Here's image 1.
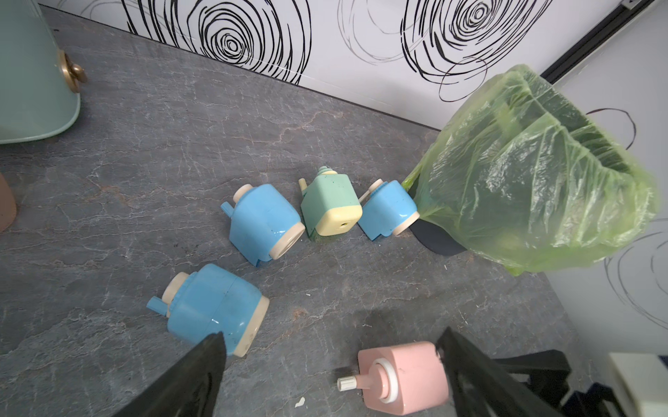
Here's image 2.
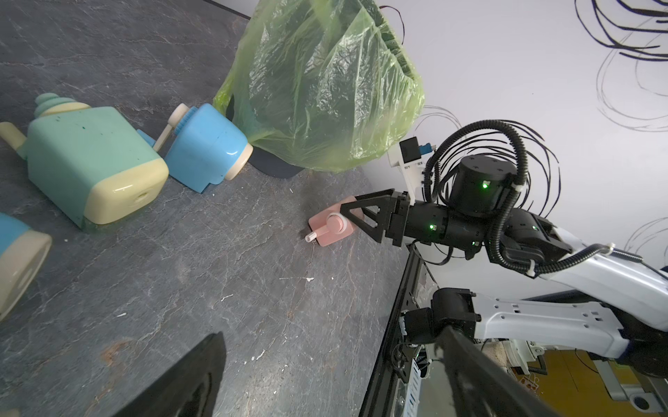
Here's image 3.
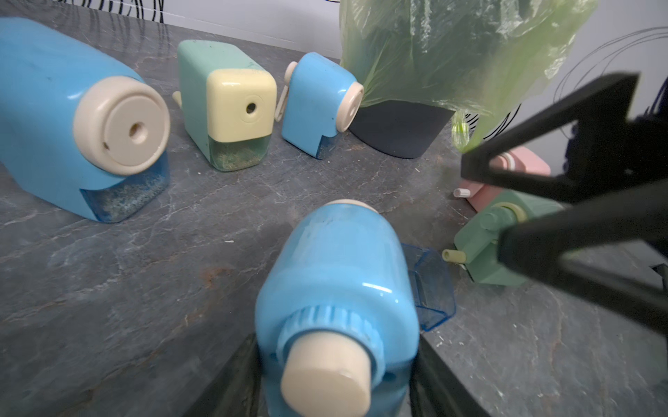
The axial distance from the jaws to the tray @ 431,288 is 0.093 metres.
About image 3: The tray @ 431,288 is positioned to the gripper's right.
